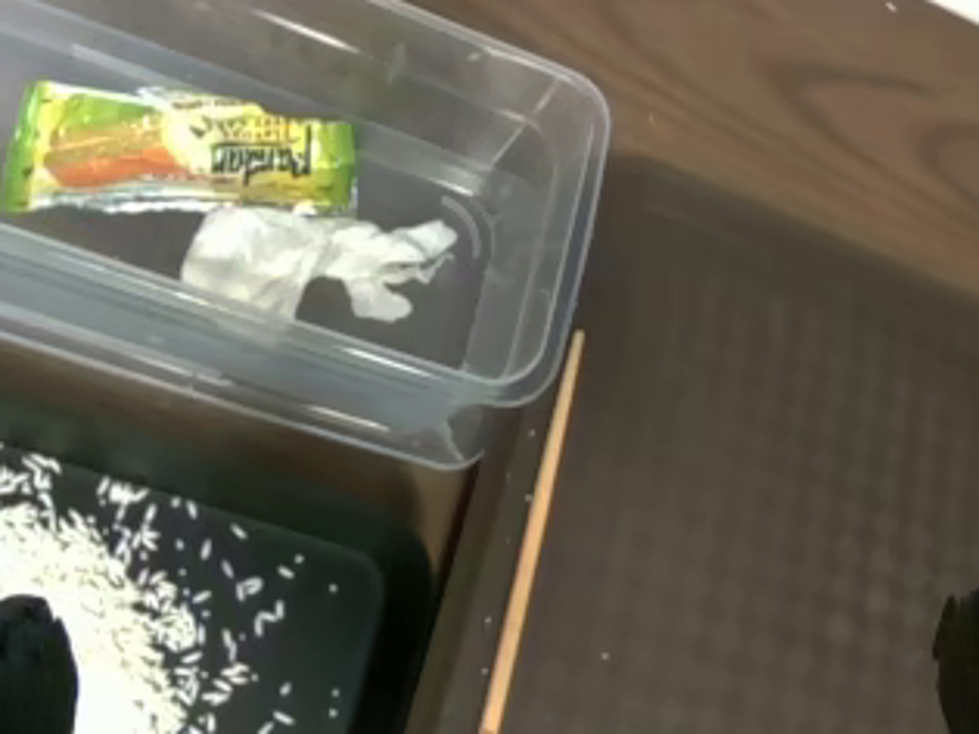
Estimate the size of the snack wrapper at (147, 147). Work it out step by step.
Real span ≈ 13.1 cm
Endpoints: (14, 146), (353, 149)
Span in pixels = sqrt((353 - 14)^2 + (149 - 146)^2) = 339 px
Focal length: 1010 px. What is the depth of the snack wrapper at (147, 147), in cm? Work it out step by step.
Distance from the camera = focal length * real span / span in pixels = 1010 * 13.1 / 339 = 39.0 cm
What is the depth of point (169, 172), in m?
0.407
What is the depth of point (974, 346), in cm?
51.5
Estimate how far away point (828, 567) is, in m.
0.446
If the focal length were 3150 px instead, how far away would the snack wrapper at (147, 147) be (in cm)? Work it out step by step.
Distance from the camera = focal length * real span / span in pixels = 3150 * 13.1 / 339 = 121.7 cm
